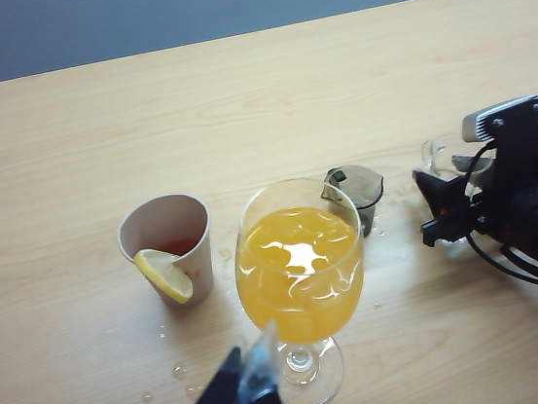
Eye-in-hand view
Does the juice near (301, 255) stretch wider than 3.3cm?
yes
Work out which of the cup near (170, 222) and the juice near (301, 255) is closer to the camera.
the juice
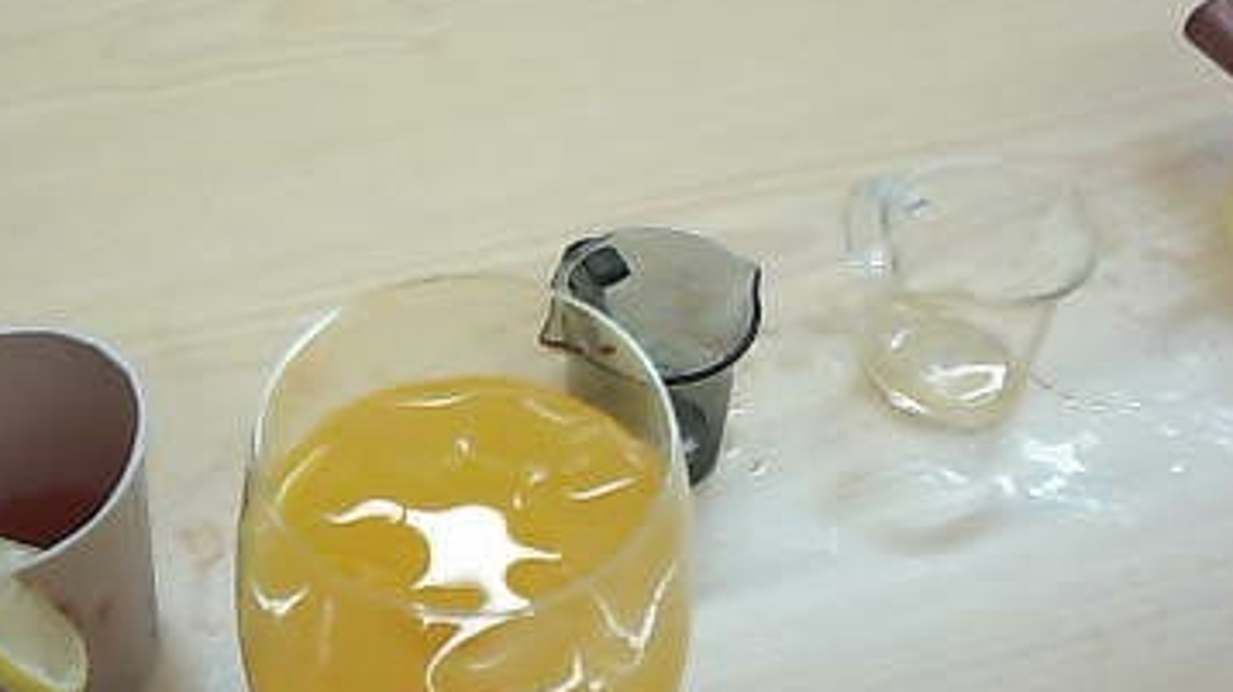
Does the cup near (966, 253) stretch wider than 10cm?
no
Work out which of the juice near (459, 583) and the cup near (966, 253) is closer to the camera.
the juice
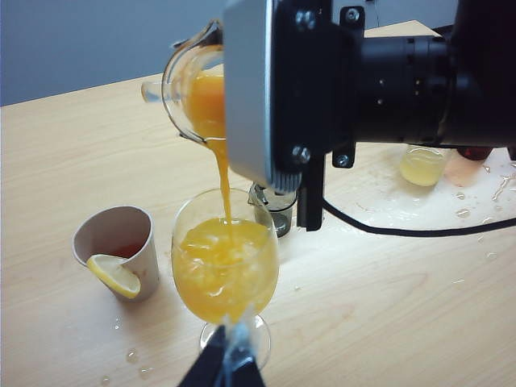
Work out which of the juice near (224, 274) and the cup near (118, 231) is closer to the camera.
the juice
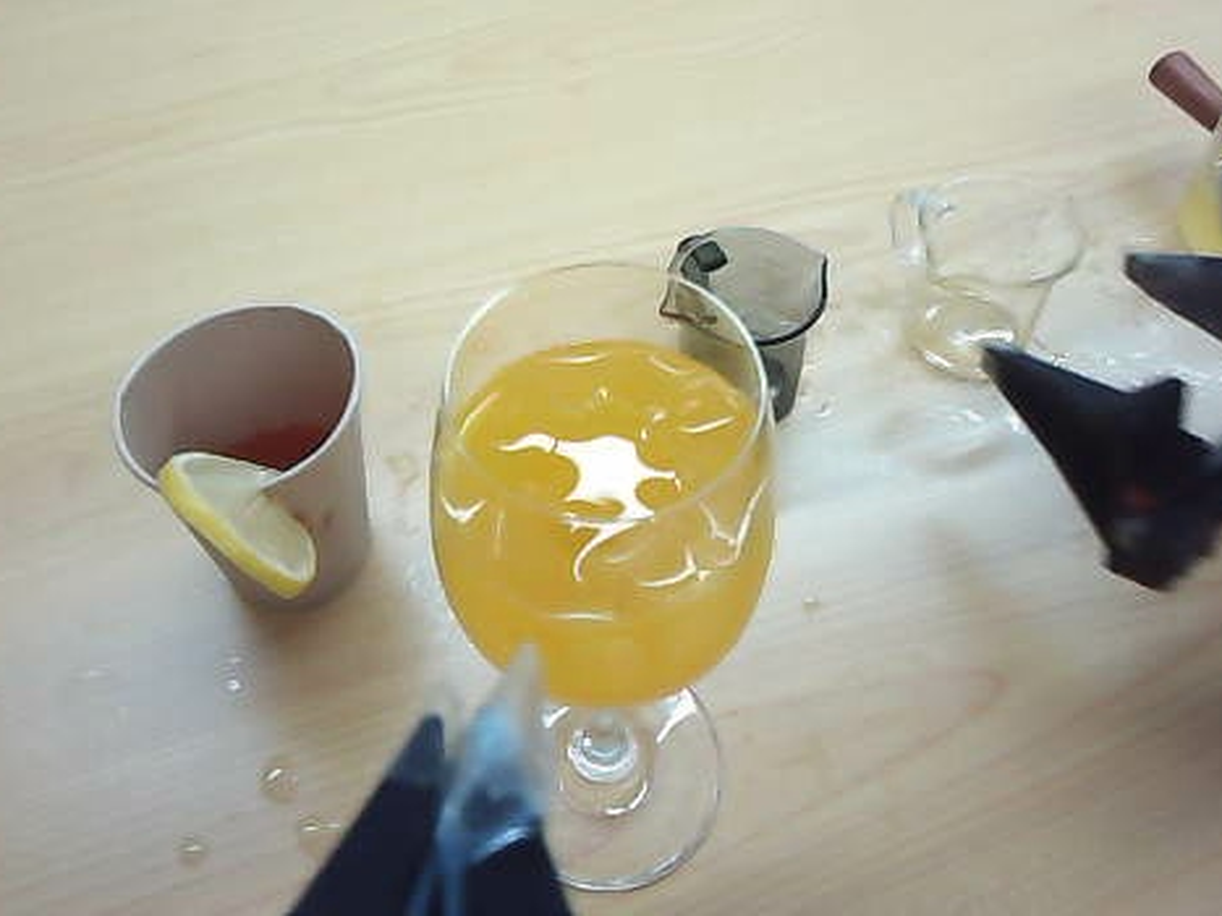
Work out which of the juice near (605, 516) and the cup near (982, 242) is closer to the camera.
the juice
